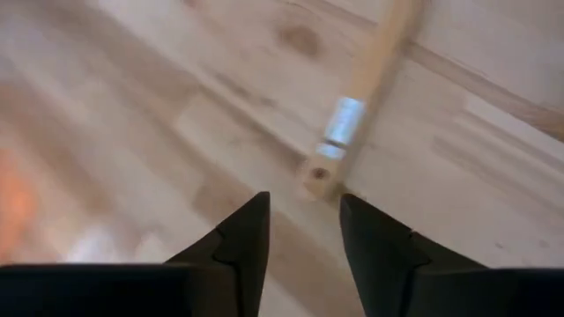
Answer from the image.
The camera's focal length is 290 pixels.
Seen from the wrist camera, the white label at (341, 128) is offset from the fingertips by 28 mm right.
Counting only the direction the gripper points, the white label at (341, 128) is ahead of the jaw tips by 93 mm.
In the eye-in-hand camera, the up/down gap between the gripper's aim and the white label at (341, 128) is 10 mm up.
